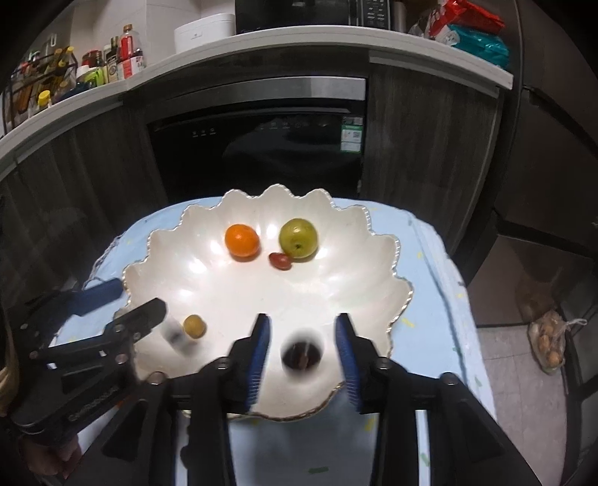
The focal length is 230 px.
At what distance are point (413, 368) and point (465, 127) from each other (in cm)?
51.0

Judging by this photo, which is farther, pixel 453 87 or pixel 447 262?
pixel 453 87

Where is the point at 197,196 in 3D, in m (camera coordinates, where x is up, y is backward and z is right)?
(0.185, -0.632, -0.319)

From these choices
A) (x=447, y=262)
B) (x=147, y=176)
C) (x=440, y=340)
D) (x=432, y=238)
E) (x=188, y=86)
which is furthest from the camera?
(x=147, y=176)

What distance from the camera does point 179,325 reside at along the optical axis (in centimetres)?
21.4

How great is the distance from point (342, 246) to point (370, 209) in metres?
0.134

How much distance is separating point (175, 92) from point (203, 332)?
0.573 meters

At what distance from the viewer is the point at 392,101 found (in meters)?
0.373

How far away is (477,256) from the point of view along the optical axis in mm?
489

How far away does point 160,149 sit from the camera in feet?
1.723

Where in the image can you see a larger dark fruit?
(302,353)

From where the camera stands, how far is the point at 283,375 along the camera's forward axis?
18.0cm

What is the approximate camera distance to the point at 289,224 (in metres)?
0.270

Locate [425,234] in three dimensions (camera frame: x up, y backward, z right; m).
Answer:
(0.034, -0.308, 0.185)

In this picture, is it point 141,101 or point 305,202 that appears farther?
point 141,101

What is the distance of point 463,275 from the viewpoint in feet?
1.829

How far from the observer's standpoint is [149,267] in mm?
224

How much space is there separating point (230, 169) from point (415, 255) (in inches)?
19.39
